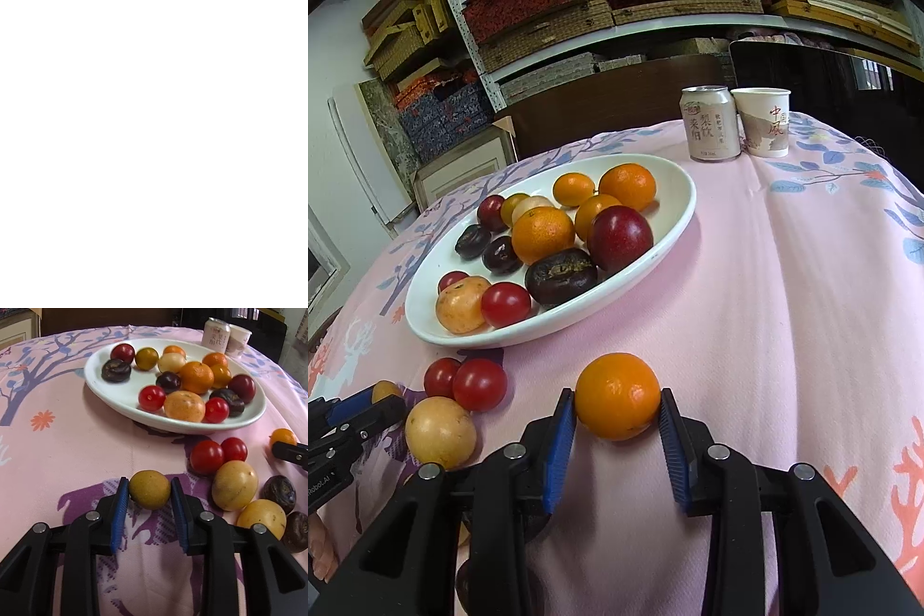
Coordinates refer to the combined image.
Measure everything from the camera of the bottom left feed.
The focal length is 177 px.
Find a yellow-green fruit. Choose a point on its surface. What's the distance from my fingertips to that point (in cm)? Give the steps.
Where the fingertips would meet: at (148, 485), depth ≈ 13.1 cm
Yellow-green fruit: at (149, 489), depth ≈ 11.0 cm
Ahead = object depth − fingertip depth = 11.0 − 13.1 = -2.1 cm
Right of the fingertips ≈ 0.1 cm
Down from the fingertips ≈ -0.3 cm
Total distance = √(ahead² + right² + down²) = √((-2.1)² + 0.1² + (-0.3)²) = 2.1 cm
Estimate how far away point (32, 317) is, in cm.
68.0
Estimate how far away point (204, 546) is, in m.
0.063
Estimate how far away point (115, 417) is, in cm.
19.4
